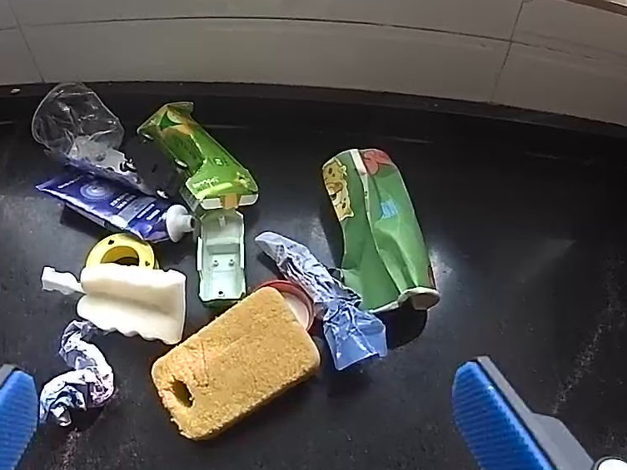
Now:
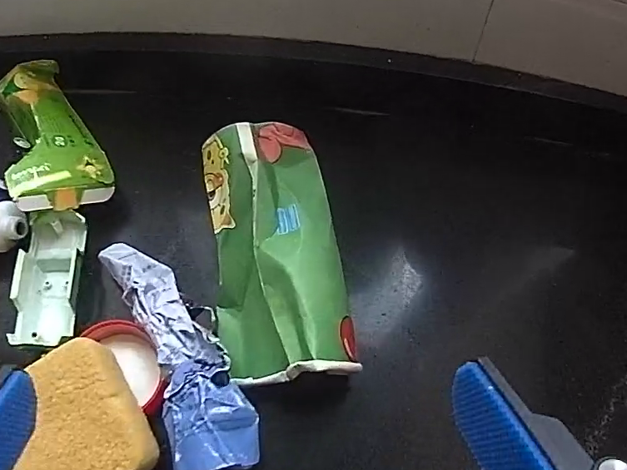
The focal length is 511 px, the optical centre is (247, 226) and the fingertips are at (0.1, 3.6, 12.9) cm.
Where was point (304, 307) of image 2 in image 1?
[407, 258]
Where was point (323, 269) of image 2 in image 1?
[414, 236]
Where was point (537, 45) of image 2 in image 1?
[534, 90]
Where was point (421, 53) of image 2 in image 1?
[455, 99]
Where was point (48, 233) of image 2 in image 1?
[214, 226]
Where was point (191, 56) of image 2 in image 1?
[298, 102]
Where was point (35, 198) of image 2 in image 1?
[212, 200]
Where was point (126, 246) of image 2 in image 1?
[273, 233]
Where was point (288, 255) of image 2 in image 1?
[393, 230]
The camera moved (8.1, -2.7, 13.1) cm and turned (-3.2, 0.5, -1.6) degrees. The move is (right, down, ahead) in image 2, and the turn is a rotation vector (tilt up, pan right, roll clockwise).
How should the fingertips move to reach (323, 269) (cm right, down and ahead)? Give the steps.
Match in image 1: (414, 236)
Lens distortion: too large to triangulate
Depth ≈ 21.6 cm
Right of the camera = (x − centre x) × depth ÷ focal length = (323 − 247) × 21.6 ÷ 511 = 3.2 cm
Down from the camera = (y − centre y) × depth ÷ focal length = (269 − 226) × 21.6 ÷ 511 = 1.8 cm
Offset = (right, down, depth) − fingertips = (3.2, 1.8, 21.6) − (0.1, 3.6, 12.9) = (3.1, -1.8, 8.7) cm
Between the fingers? no
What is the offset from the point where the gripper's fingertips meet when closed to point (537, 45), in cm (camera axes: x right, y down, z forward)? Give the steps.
Match in image 1: (534, 90)
Lens distortion: too large to triangulate
Depth ≈ 26.6 cm
Right of the camera ≈ 18.0 cm
Down from the camera ≈ -11.3 cm
Offset = (right, down, depth) − fingertips = (18.0, -11.3, 26.6) − (0.1, 3.6, 12.9) = (17.9, -14.9, 13.7) cm
Between the fingers? no
